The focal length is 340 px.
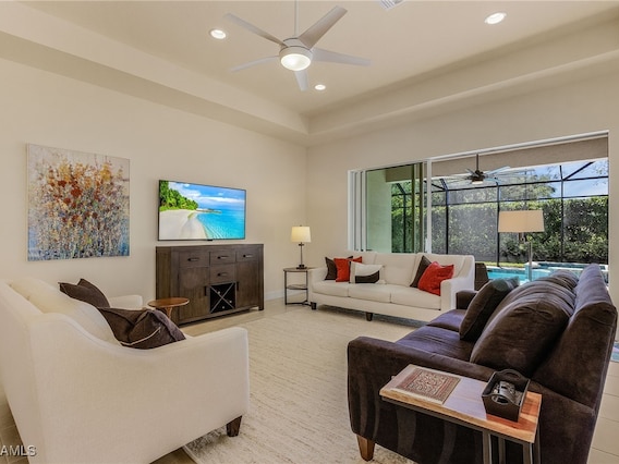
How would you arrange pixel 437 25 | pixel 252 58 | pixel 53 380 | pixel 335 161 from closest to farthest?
pixel 53 380
pixel 437 25
pixel 252 58
pixel 335 161

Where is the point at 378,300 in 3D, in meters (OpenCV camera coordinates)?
(0.92, 0.90, 4.50)

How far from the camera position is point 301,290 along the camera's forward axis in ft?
20.6

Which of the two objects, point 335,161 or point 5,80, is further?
point 335,161

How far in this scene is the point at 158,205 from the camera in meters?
4.56

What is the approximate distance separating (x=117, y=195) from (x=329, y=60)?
3.00m

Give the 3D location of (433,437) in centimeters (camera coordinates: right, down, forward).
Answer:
(53, 89, 146)

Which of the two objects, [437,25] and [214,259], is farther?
[214,259]

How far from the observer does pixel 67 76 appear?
377 cm

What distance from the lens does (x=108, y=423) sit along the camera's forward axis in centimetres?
145

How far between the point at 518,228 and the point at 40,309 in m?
4.46

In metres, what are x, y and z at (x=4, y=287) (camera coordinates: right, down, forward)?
(-1.76, 0.32, 1.96)

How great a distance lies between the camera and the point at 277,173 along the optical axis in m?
6.24

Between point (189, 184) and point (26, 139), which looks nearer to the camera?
point (26, 139)

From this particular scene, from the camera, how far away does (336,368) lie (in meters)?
2.96

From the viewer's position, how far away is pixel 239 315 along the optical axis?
502 cm

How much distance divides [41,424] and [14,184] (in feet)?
10.3

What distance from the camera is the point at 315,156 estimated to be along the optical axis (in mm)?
6750

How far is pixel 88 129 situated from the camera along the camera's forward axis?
3.94 metres

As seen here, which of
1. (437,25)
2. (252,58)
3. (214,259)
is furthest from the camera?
(214,259)

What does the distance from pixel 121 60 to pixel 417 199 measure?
4.46 m

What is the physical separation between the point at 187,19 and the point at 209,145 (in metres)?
2.11

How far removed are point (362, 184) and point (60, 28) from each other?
464 cm
